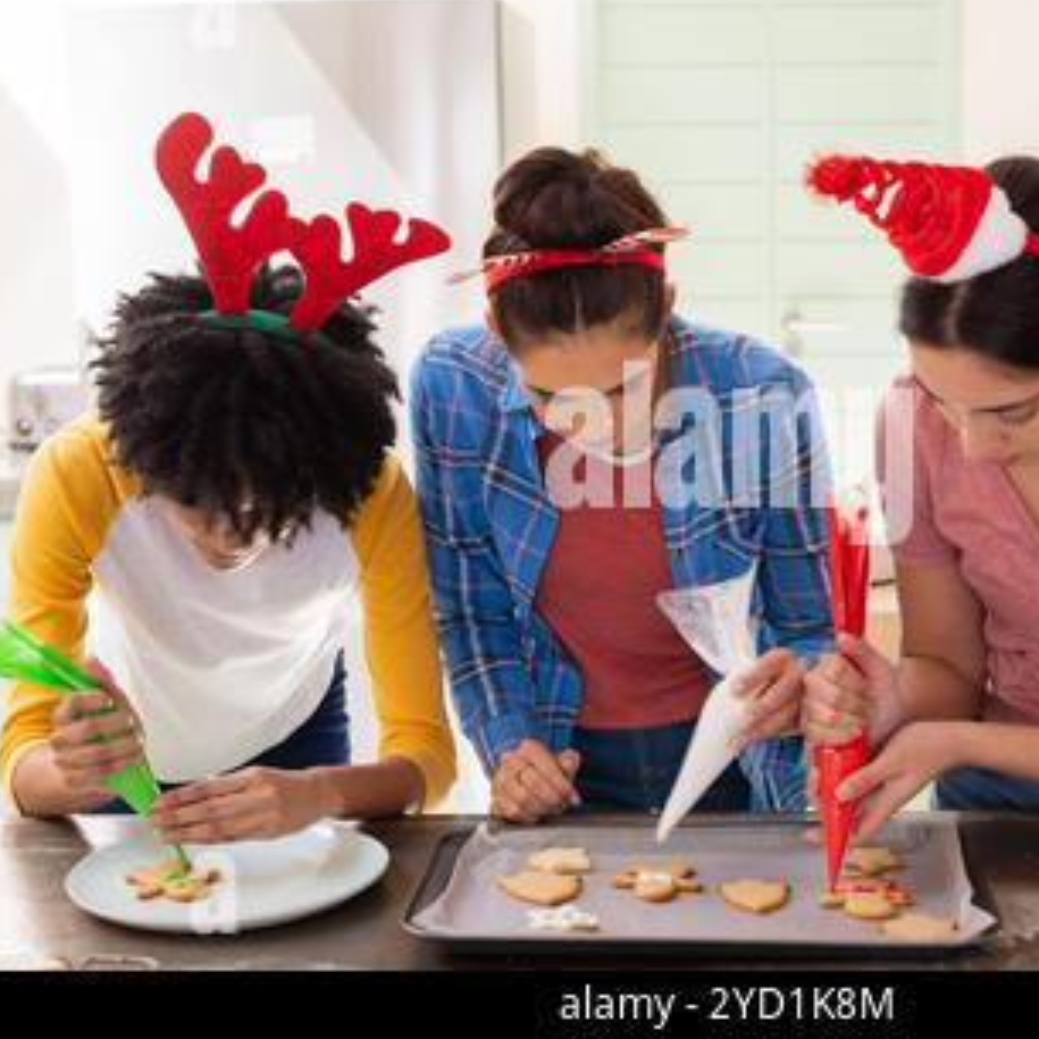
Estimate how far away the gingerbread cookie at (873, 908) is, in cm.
135.2
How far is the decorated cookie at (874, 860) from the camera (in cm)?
145.8
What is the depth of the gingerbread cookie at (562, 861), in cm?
144.9
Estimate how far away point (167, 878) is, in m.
1.403
